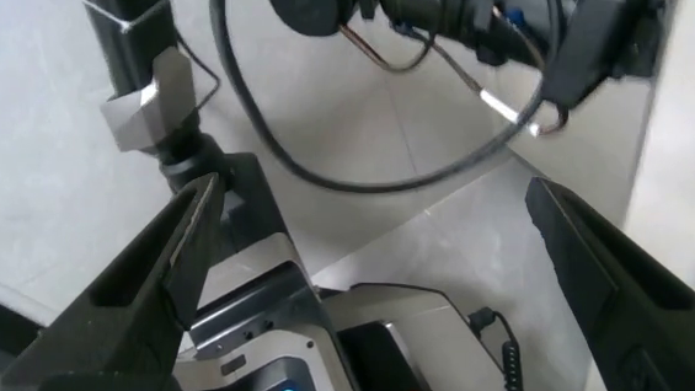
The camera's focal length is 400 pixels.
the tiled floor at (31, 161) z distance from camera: 602 millimetres
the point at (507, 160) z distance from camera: 1022 millimetres
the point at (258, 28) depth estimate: 641 millimetres
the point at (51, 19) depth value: 515 millimetres
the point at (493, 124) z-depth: 931 millimetres
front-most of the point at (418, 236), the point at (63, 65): the point at (63, 65)
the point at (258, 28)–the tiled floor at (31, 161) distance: 400 millimetres
